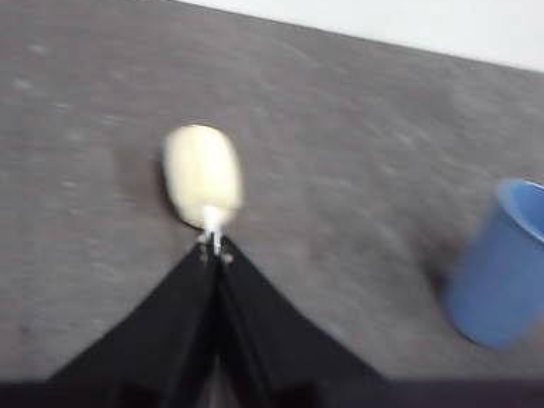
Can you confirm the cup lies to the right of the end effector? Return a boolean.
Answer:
True
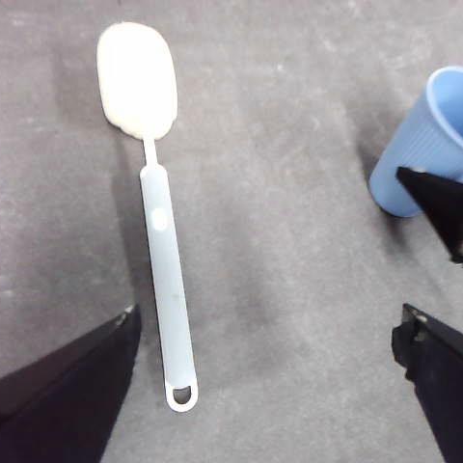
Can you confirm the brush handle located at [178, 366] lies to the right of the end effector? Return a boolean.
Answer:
False
